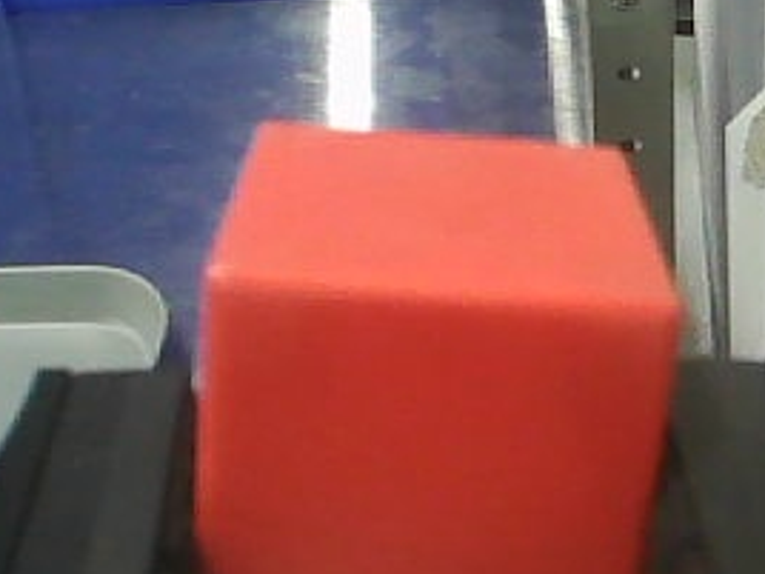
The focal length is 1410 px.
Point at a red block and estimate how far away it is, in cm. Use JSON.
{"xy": [438, 355], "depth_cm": 9.4}
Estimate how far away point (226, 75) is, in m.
0.559
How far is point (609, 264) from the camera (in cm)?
9.7
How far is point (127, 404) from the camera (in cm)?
10.4
